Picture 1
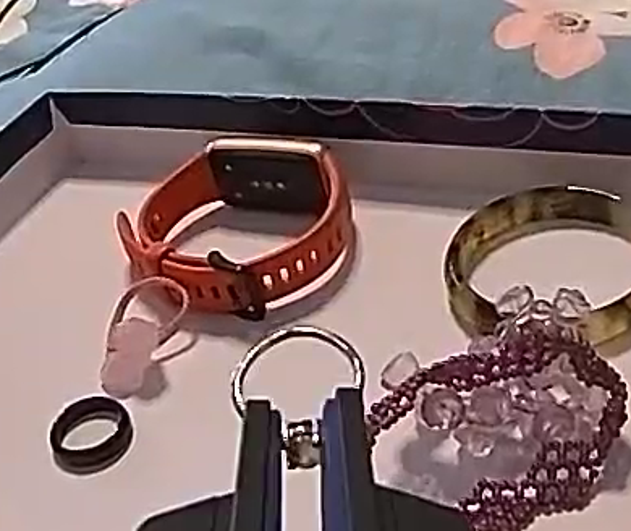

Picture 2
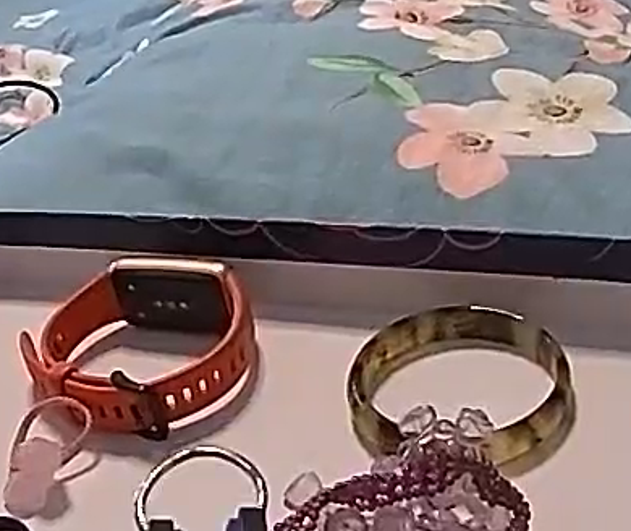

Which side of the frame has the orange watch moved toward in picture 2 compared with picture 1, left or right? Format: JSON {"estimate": "left"}
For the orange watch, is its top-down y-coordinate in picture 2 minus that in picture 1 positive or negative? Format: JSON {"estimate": "positive"}
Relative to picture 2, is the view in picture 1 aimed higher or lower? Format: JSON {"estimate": "lower"}
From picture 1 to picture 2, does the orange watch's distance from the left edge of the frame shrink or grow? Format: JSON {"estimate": "shrink"}
